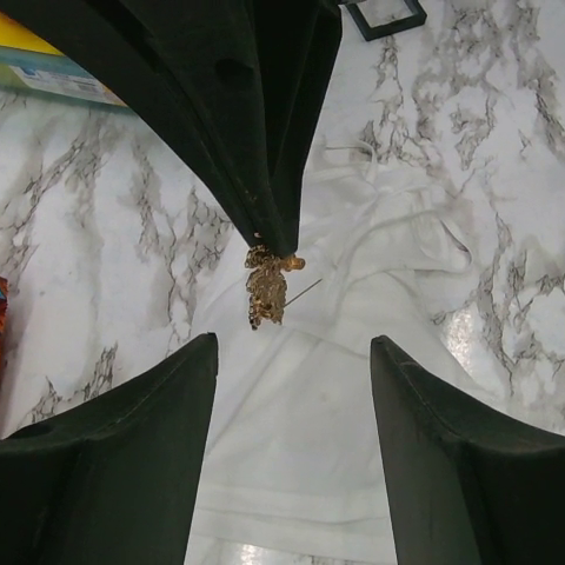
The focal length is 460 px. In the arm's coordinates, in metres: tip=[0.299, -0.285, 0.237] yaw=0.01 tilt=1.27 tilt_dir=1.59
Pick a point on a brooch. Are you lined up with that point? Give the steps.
Brooch: at (267, 283)
Where the gripper would land if it went straight down: (314, 422)
Offset right in the image ≈ -0.009 m
Offset up in the image ≈ 0.022 m
Image right, in the arm's axes = (cos(yaw), sin(yaw)) = (cos(0.01), sin(0.01)) = (1.000, 0.010)
Image up, in the arm's axes = (-sin(yaw), cos(yaw)) = (-0.010, 1.000)
Move = offset right · image right + offset up · image up = -0.009 · (1.000, 0.010) + 0.022 · (-0.010, 1.000) = (-0.009, 0.022) m
Target = tip + move = (0.299, -0.285) + (-0.009, 0.022) = (0.290, -0.263) m
Distance to move = √((-0.009)² + 0.022²) = 0.024 m
Lined up (within 0.02 m)? 0.024 ≥ 0.02, so no
